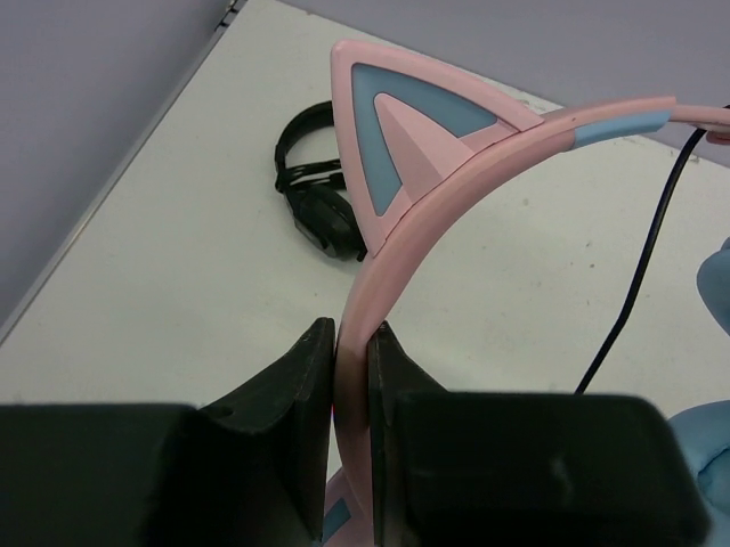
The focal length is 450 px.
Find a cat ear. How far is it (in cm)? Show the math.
Pixel: (414, 116)
Endpoints: (341, 41), (448, 176)
Size in the image = √((448 - 341)² + (176 - 41)²) = 172 px
Real size ≈ 4.5 cm
Depth = focal length × real size / size in the image = 450 × 4.5 / 172 = 11.8 cm
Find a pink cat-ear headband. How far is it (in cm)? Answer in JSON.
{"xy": [431, 139], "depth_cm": 11.2}
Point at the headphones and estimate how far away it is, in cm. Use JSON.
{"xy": [323, 213], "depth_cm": 46.0}
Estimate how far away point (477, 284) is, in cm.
51.1
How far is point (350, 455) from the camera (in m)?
0.134
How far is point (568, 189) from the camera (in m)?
0.552
